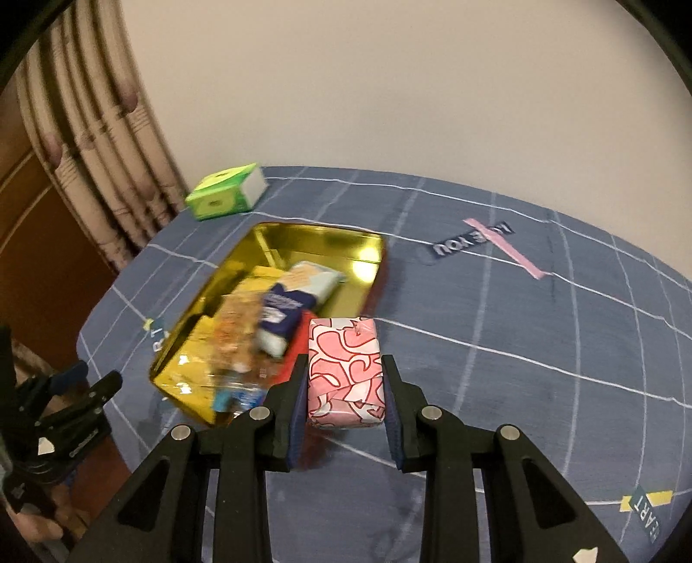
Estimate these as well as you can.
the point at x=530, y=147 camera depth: 288 millimetres
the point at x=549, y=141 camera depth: 261 millimetres
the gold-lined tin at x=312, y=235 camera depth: 314 millimetres
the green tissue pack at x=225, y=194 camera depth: 416 millimetres
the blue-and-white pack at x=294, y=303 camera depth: 255 millimetres
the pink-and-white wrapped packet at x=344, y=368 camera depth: 107 millimetres
